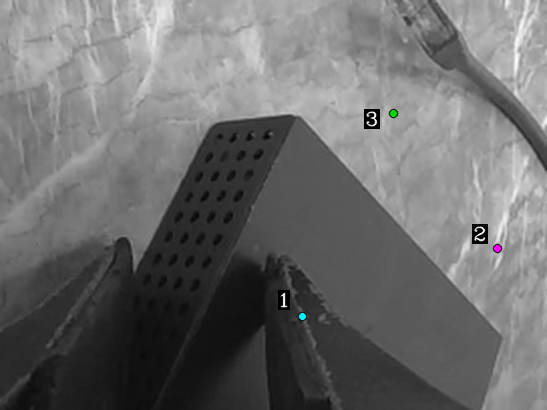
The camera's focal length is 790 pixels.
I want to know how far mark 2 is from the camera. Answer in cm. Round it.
about 27 centimeters
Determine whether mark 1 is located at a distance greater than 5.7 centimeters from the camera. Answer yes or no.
yes
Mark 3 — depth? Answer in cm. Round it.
about 23 centimeters
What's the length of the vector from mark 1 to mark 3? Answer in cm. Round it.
about 13 centimeters
